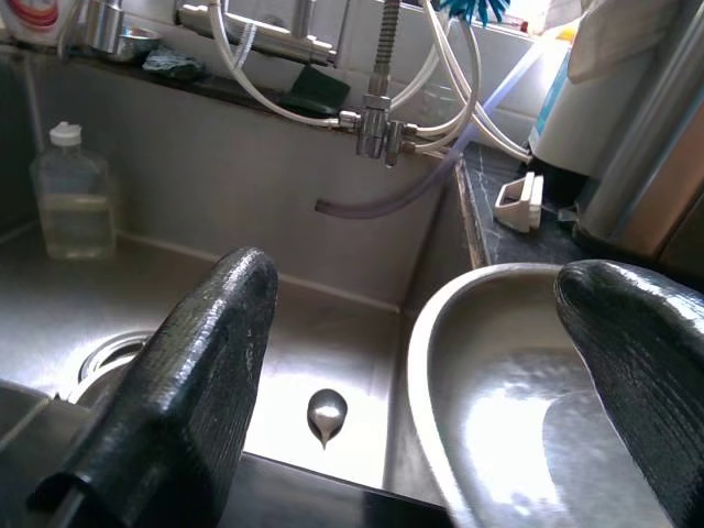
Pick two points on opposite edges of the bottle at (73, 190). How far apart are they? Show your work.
Physical span ≈ 8.3 cm
Edges: (37, 196), (108, 186)
Apparent span = √((108 − 37)² + (196 − 186)²) = 72 px
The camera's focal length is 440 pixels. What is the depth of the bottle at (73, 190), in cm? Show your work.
Distance from the camera = focal length × physical span ÷ apparent span = 440 × 8.3 ÷ 72 = 50.7 cm
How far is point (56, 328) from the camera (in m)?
0.480
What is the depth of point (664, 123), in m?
0.294
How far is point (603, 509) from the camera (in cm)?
13.6
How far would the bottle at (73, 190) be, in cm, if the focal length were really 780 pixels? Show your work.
Distance from the camera = focal length × physical span ÷ apparent span = 780 × 8.3 ÷ 72 = 89.9 cm
